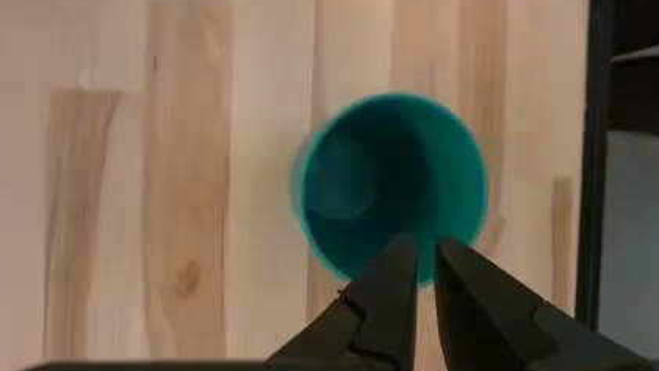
Compute the depth of the spot at (88, 190) in camera coordinates. Give it in cm. A rough figure will do. 26
Compute the depth of the spot at (318, 265) in camera coordinates. Give it in cm. A rough figure will do. 29
Compute the depth of the spot at (163, 149) in camera coordinates. Give it in cm. A rough figure will do. 27
Compute the depth of the spot at (277, 50) in camera coordinates. Give it in cm. A rough figure will do. 28
Compute the depth of the spot at (296, 94) in camera coordinates. Give it in cm. A rough figure will do. 28
Compute the depth of the spot at (52, 107) in camera coordinates. Give it in cm. A rough figure will do. 26
